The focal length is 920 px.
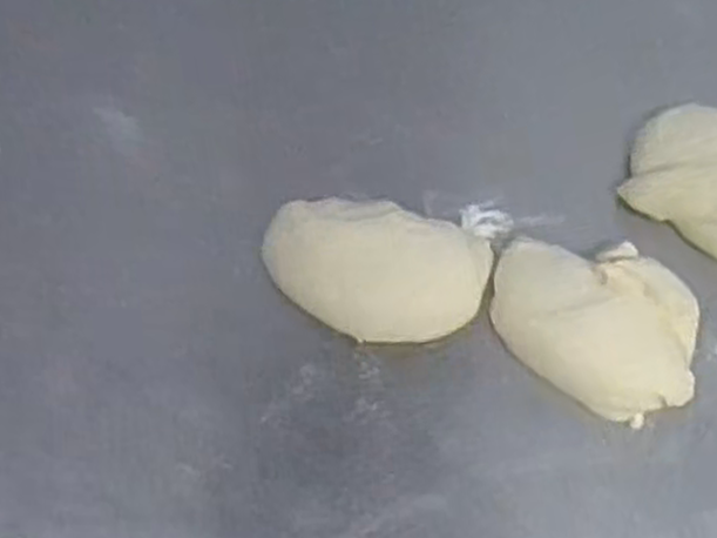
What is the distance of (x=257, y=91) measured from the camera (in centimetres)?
64.9

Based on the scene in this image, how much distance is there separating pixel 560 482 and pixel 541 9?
0.342 meters

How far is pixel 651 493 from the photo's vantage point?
0.516 meters

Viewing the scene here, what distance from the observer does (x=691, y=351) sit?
0.539 m

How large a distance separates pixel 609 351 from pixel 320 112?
264 mm

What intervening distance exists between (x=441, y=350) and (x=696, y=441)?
154 millimetres

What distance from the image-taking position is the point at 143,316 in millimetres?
584

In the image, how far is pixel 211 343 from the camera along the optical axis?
57.3 centimetres

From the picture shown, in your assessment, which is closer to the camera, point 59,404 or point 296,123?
point 59,404

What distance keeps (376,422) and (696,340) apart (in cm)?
19.6

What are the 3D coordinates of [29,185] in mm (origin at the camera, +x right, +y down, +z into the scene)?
(-220, -56, 620)

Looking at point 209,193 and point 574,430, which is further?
point 209,193

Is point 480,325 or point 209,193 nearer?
point 480,325

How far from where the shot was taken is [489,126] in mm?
652

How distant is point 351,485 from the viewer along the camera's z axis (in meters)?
0.530

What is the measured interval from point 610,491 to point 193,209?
316 mm

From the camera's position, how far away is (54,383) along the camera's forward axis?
1.882ft

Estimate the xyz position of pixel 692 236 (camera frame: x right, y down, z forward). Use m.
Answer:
(0.207, -0.020, 0.570)

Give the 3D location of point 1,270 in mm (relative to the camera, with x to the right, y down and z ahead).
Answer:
(-232, 1, 601)

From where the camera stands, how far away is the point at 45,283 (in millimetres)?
596

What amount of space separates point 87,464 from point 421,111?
327 mm
